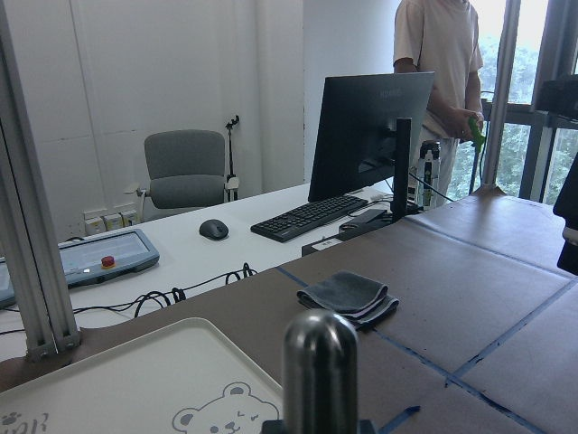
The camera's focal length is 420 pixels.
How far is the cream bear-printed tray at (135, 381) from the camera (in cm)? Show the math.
True size: about 29.4 cm
Edges: (44, 376), (269, 376)
Size in the image = 269 - 44 = 225 px
Distance = focal length * true size / size in the image = 420 * 29.4 / 225 = 54.9 cm
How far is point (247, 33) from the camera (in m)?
2.47
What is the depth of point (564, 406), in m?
0.49
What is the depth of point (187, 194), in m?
2.26
